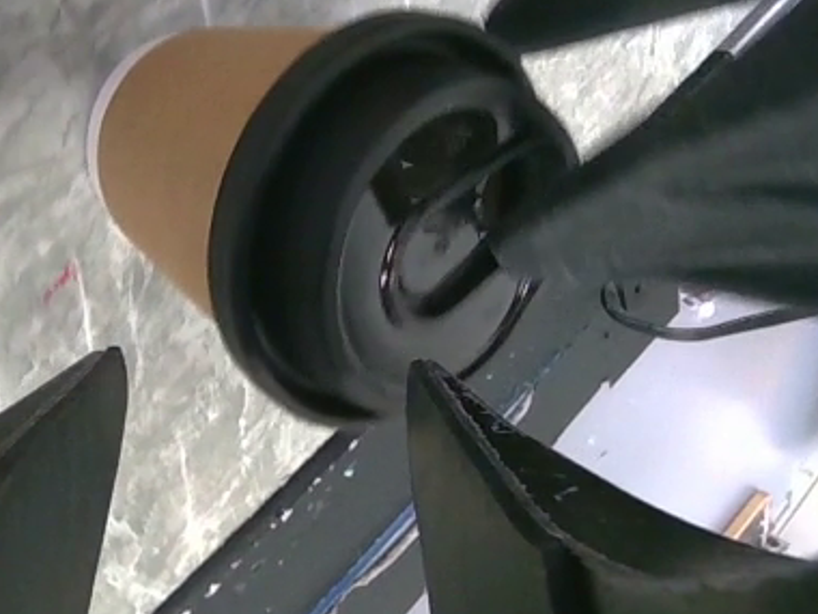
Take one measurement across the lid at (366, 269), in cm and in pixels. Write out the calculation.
Real span ≈ 8.1 cm
Edge pixels: (319, 418), (447, 18)
Span in pixels = sqrt((447 - 319)^2 + (418 - 18)^2) = 420 px
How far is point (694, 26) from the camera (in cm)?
39.2
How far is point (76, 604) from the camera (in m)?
0.12
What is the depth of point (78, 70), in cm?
21.6
